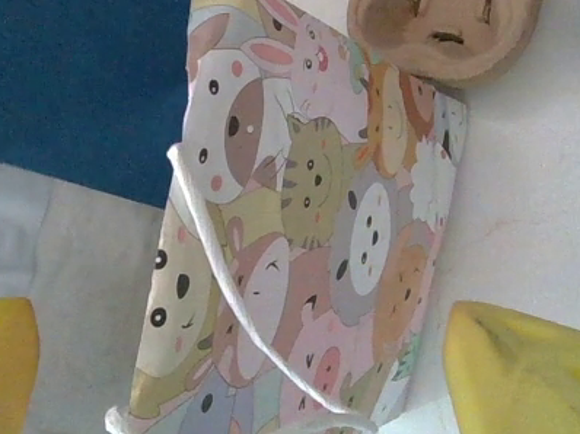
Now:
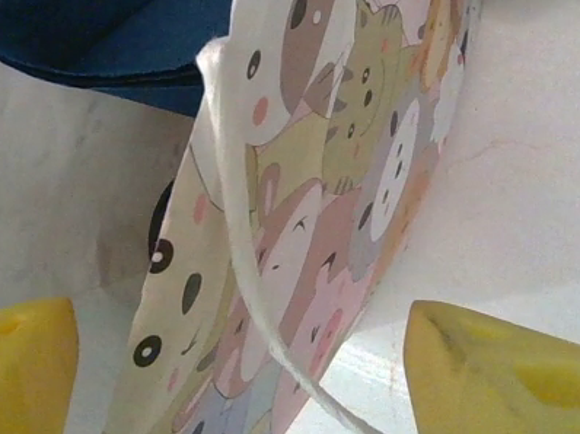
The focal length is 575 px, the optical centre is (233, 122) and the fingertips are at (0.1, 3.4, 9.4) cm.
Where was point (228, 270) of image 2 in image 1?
[210, 278]
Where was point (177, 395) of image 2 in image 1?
[184, 359]
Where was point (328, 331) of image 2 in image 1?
[326, 364]
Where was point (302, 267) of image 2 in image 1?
[284, 300]
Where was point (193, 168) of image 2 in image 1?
[173, 211]
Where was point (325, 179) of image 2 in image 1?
[289, 235]
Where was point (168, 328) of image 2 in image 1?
[169, 305]
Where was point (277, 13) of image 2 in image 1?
[216, 128]
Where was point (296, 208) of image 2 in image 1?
[265, 252]
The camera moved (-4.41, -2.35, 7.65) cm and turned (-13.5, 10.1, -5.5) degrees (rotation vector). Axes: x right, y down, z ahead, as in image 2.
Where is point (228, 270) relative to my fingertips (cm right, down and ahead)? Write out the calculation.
In image 1: (210, 278)
Lens distortion: small
Without the rotation = (210, 278) rotated by (13.5, -10.1, 5.5) degrees = (101, 133)
Shift in y = 133 - 270 = -137 px
Pixels from centre = 133 - 122 = 11 px
Depth = (focal length * move down - pixels from centre * move ahead) / shift = (575 * (-2.35) - 11 * 7.65) / (-137) = (-1351.25 - 84.15) / (-137) = -1435.4 / (-137) = 10.5 cm
Right of the camera = (x - centre x) * depth / focal length = (228 - 233) * 10.5 / 575 = -0.1 cm
Down from the camera = (y - centre y) * depth / focal length = (270 - 122) * 10.5 / 575 = 2.7 cm
Offset = (right, down, depth) - fingertips = (-0.1, 2.7, 10.5) - (0.1, 3.4, 9.4) = (-0.2, -0.7, 1.1) cm
Would closing now pinch that exact spot? maybe
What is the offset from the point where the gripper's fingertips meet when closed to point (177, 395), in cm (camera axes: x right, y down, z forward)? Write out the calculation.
In image 1: (184, 359)
Lens distortion: small
Without the rotation = (184, 359) rotated by (13.5, -10.1, 5.5) degrees = (70, 207)
Shift in y = 207 - 395 = -188 px
Pixels from centre = 207 - 122 = 85 px
Depth = (focal length * move down - pixels from centre * move ahead) / shift = (575 * (-2.35) - 85 * 7.65) / (-188) = (-1351.25 - 650.25) / (-188) = -2001.5 / (-188) = 10.6 cm
Right of the camera = (x - centre x) * depth / focal length = (177 - 233) * 10.6 / 575 = -1.0 cm
Down from the camera = (y - centre y) * depth / focal length = (395 - 122) * 10.6 / 575 = 5.0 cm
Offset = (right, down, depth) - fingertips = (-1.0, 5.0, 10.6) - (0.1, 3.4, 9.4) = (-1.1, 1.6, 1.2) cm
Would closing now pinch that exact spot? no
